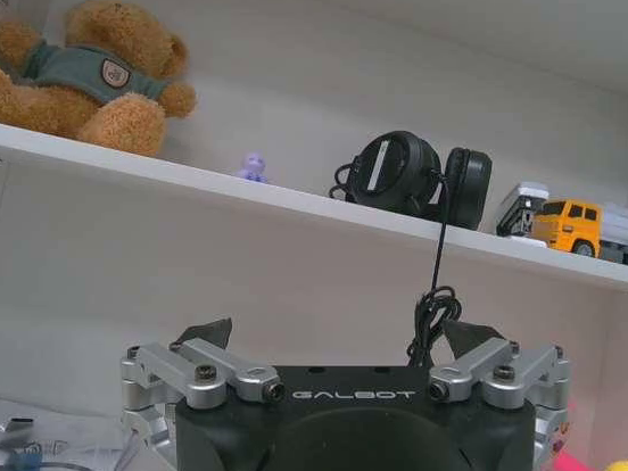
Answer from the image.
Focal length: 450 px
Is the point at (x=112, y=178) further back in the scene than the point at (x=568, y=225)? no
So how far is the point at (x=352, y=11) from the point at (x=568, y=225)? 18 in
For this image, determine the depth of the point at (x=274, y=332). 26 in
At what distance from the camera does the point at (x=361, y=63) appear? 27 in
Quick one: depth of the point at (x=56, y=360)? 24 in
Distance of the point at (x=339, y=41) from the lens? 26 in
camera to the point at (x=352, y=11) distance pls 27 in
